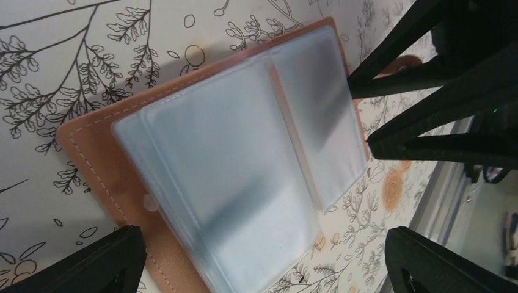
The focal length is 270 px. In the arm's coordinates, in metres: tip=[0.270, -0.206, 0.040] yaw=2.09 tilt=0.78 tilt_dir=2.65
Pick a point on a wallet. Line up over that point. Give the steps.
Wallet: pixel (233, 146)
Where the gripper would land: (235, 226)
Offset right in the image ≈ 0.001 m
Offset up in the image ≈ 0.034 m
Image right, in the arm's axes = (cos(yaw), sin(yaw)) = (cos(2.09), sin(2.09)) = (-0.496, 0.868)
Image up, in the arm's axes = (-sin(yaw), cos(yaw)) = (-0.868, -0.496)
Move = offset right * image right + offset up * image up = 0.001 * (-0.496, 0.868) + 0.034 * (-0.868, -0.496) = (-0.030, -0.016) m
New position = tip + move = (0.270, -0.206) + (-0.030, -0.016) = (0.240, -0.222) m
Length of the move = sqrt((-0.030)^2 + (-0.016)^2) = 0.034 m
Lined up to begin with (within 0.02 m)? 0.034 >= 0.02, so no
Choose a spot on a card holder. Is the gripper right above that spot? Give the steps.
Card holder: pixel (87, 140)
Where the gripper would land: (235, 226)
Offset right in the image ≈ -0.049 m
Offset up in the image ≈ 0.037 m
Image right, in the arm's axes = (cos(yaw), sin(yaw)) = (cos(2.09), sin(2.09)) = (-0.496, 0.868)
Image up, in the arm's axes = (-sin(yaw), cos(yaw)) = (-0.868, -0.496)
Move = offset right * image right + offset up * image up = -0.049 * (-0.496, 0.868) + 0.037 * (-0.868, -0.496) = (-0.008, -0.061) m
New position = tip + move = (0.270, -0.206) + (-0.008, -0.061) = (0.262, -0.267) m
Length of the move = sqrt((-0.008)^2 + (-0.061)^2) = 0.062 m
Lined up (within 0.02 m)? 0.062 >= 0.02, so no
